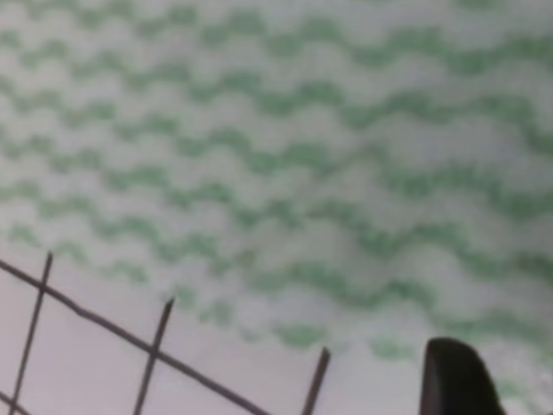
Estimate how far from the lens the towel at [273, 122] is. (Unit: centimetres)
17.1 centimetres.
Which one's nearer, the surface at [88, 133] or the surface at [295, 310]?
The surface at [295, 310].
